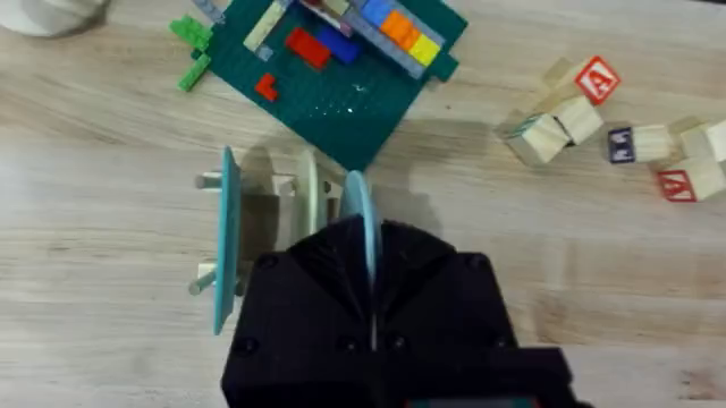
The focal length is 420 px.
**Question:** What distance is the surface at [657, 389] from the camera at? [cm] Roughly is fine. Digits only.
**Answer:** 37

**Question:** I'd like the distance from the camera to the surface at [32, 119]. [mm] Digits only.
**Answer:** 307

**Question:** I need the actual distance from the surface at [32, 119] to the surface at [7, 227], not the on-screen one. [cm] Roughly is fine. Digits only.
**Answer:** 8

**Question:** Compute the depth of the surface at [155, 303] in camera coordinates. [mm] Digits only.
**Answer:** 315

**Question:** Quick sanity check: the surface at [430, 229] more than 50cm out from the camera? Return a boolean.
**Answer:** False

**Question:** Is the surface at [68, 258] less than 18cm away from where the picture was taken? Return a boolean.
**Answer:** False

